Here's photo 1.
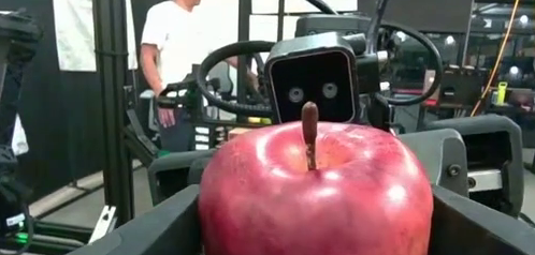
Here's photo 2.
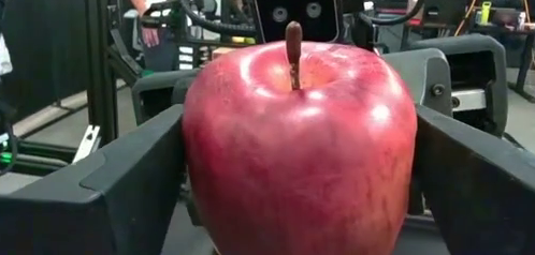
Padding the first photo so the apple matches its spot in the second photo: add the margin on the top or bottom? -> Bottom
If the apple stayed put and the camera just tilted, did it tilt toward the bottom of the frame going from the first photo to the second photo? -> Yes
